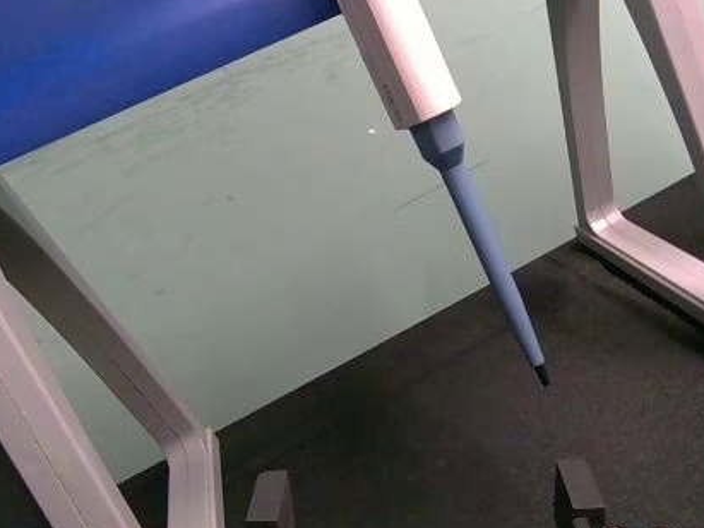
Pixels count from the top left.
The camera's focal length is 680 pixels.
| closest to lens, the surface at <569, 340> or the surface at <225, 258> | surface at <569, 340> |
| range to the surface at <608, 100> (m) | 0.747 |
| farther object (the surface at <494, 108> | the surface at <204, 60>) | surface at <494, 108> |
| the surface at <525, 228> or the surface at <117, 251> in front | surface at <117, 251> |
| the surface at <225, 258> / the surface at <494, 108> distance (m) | 0.321 |
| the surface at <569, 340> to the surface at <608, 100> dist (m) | 0.491 |
